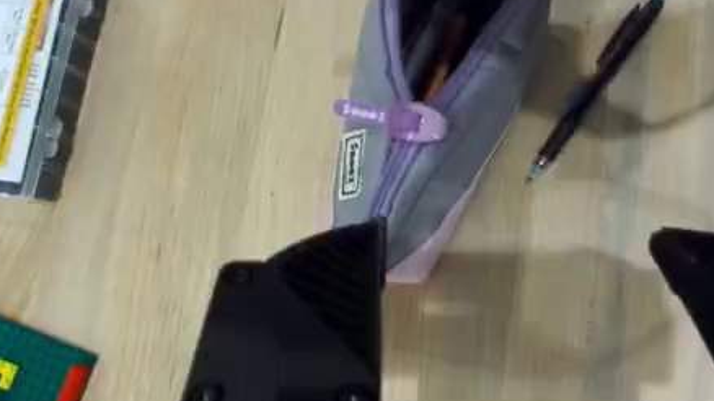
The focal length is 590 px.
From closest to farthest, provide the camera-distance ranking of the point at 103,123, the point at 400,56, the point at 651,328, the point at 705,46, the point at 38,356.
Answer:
the point at 400,56
the point at 651,328
the point at 705,46
the point at 38,356
the point at 103,123

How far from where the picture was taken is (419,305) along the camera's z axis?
37.4cm

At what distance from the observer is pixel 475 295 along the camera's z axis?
1.208 ft

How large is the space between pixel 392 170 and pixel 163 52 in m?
0.230

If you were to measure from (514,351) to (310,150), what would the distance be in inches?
7.30

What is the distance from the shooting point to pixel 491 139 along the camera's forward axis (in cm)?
34.3

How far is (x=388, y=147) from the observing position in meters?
0.301

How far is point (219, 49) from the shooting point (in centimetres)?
43.2

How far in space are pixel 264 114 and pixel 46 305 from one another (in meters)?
0.200

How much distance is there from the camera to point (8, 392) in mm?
409

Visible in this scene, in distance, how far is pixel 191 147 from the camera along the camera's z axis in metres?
0.422

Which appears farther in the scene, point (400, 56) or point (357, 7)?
point (357, 7)

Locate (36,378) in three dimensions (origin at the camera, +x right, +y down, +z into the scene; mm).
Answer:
(-214, 119, 408)

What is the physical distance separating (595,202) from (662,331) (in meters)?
0.086

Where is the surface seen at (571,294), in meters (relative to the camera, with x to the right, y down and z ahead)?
(0.132, 0.057, 0.358)

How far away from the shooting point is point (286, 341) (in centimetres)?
11.9

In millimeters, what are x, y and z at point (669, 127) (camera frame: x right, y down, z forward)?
(197, -46, 365)

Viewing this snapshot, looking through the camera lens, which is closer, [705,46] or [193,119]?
[705,46]

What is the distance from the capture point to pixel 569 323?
35.5cm

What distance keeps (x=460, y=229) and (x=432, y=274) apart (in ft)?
0.112

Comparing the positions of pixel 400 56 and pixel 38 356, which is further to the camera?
pixel 38 356

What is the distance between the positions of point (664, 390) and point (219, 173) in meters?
0.313

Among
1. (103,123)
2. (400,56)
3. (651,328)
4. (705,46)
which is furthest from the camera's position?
(103,123)
